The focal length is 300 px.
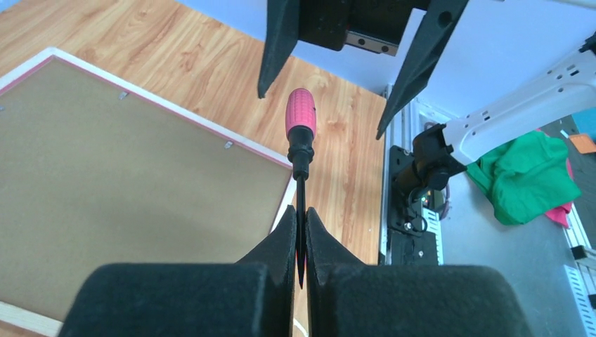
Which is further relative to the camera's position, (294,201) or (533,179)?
(533,179)

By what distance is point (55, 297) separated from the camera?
1.044ft

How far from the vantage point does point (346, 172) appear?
574mm

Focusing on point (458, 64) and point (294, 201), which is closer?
point (294, 201)

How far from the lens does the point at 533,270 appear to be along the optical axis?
2.043 ft

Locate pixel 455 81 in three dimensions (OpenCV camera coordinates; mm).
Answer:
(375, -223, 742)

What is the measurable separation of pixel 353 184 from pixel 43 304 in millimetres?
457

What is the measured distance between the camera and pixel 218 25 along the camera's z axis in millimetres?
657

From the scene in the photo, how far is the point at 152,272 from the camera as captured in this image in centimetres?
3.4

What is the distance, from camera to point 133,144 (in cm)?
43.7

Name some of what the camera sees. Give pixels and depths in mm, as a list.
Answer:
- handle (301, 118): 197 mm

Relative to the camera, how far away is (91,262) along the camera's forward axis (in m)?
0.34

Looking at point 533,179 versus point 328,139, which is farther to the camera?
point 533,179

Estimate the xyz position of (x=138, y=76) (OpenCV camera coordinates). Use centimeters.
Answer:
(-28.0, -16.1, 51.2)

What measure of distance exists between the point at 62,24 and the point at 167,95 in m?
0.21

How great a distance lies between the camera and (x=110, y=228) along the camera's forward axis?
0.37 m

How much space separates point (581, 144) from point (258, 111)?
3.67m

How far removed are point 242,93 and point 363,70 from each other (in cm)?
34.0
